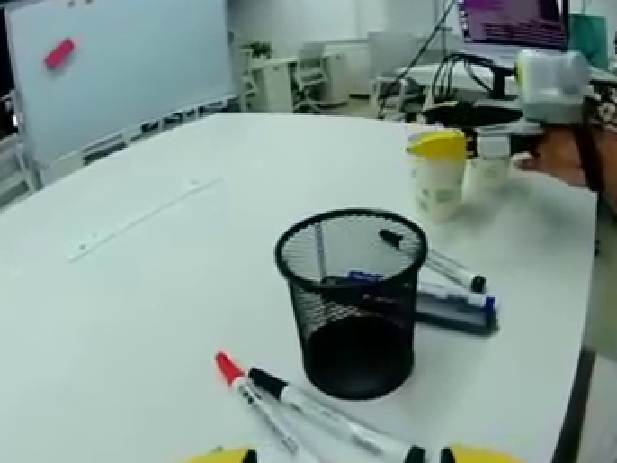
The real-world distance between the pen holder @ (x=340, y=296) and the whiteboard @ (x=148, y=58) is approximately 1417 millimeters.
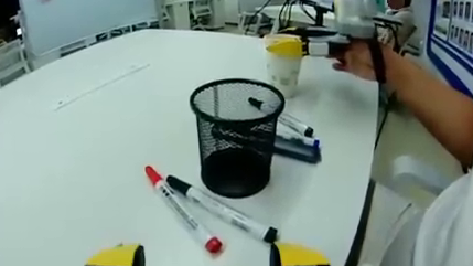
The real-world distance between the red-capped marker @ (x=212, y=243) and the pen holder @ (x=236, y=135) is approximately 97 millimeters.
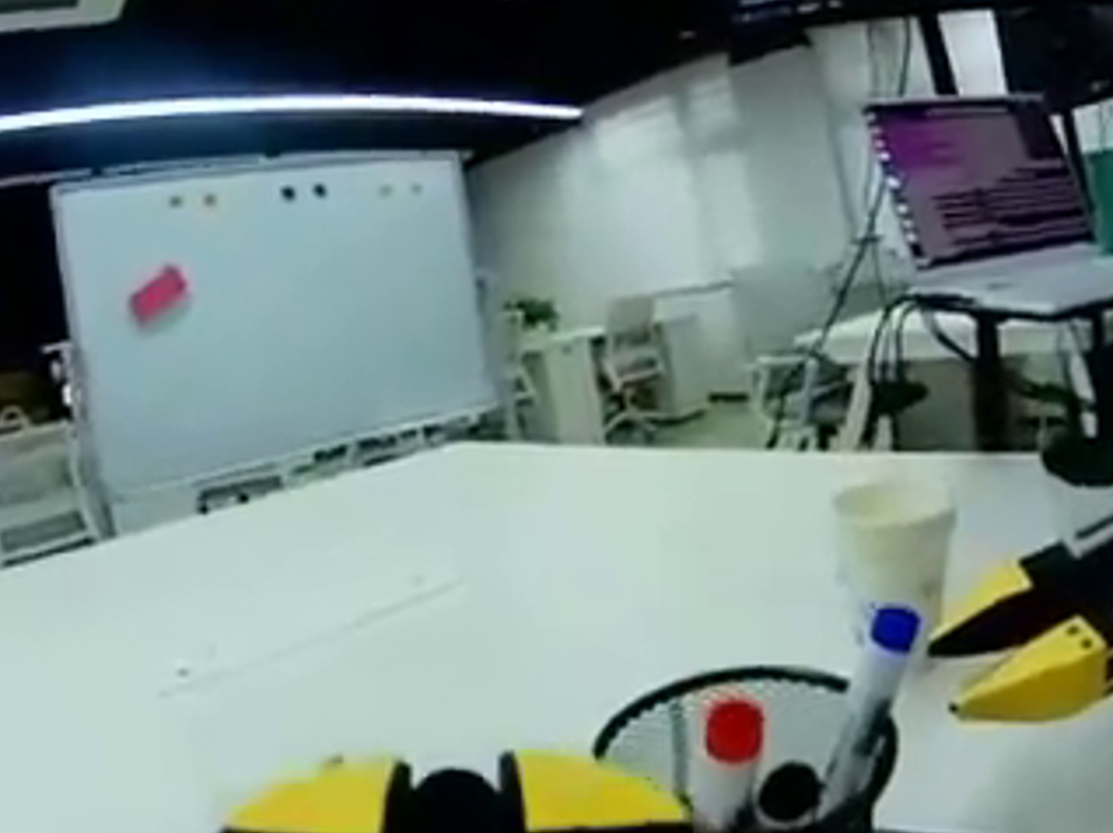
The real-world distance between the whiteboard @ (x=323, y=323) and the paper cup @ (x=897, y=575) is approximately 1274 millimeters.
